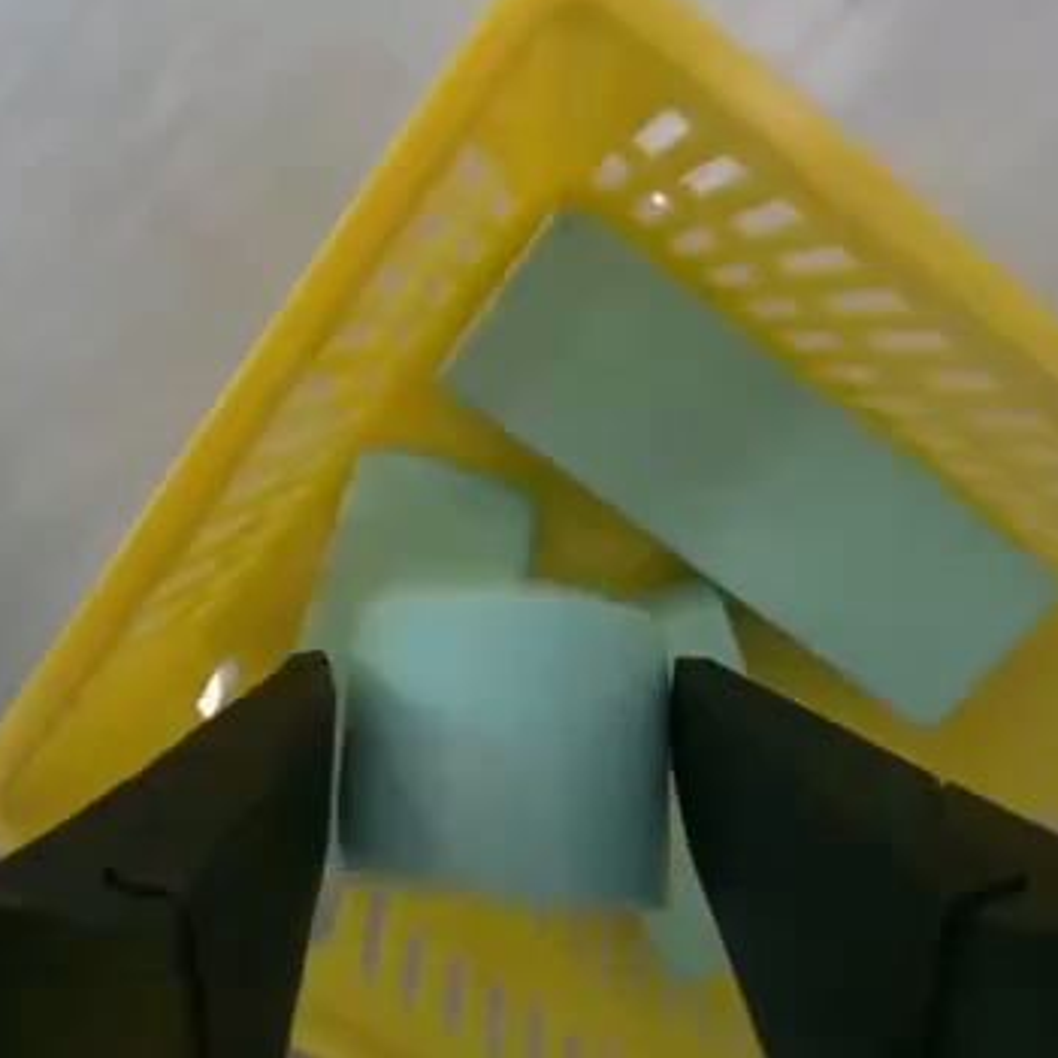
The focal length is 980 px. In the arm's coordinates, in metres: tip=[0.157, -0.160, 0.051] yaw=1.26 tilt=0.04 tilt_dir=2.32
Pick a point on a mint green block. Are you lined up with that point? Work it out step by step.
Mint green block: at (497, 787)
Where the gripper would land: (507, 696)
Offset right in the image ≈ -0.002 m
Offset up in the image ≈ -0.001 m
Image right, in the arm's axes = (cos(yaw), sin(yaw)) = (cos(1.26), sin(1.26)) = (0.306, 0.952)
Image up, in the arm's axes = (-sin(yaw), cos(yaw)) = (-0.952, 0.306)
Move = offset right × image right + offset up × image up = -0.002 × (0.306, 0.952) + (-0.001) × (-0.952, 0.306) = (0.000, -0.002) m
Goal = tip + move = (0.157, -0.160) + (0.000, -0.002) = (0.157, -0.162) m
Distance to move = √(0.000² + (-0.002)²) = 0.002 m
Lined up (within 0.02 m)? 0.002 < 0.02, so yes
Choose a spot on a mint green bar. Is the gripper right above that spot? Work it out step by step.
Mint green bar: at (742, 470)
Where the gripper would land: (507, 696)
Offset right in the image ≈ 0.031 m
Offset up in the image ≈ 0.021 m
Image right, in the arm's axes = (cos(yaw), sin(yaw)) = (cos(1.26), sin(1.26)) = (0.306, 0.952)
Image up, in the arm's axes = (-sin(yaw), cos(yaw)) = (-0.952, 0.306)
Move = offset right × image right + offset up × image up = 0.031 × (0.306, 0.952) + 0.021 × (-0.952, 0.306) = (-0.011, 0.036) m
Goal = tip + move = (0.157, -0.160) + (-0.011, 0.036) = (0.146, -0.124) m
Distance to move = √((-0.011)² + 0.036²) = 0.038 m
Lined up (within 0.02 m)? 0.038 ≥ 0.02, so no
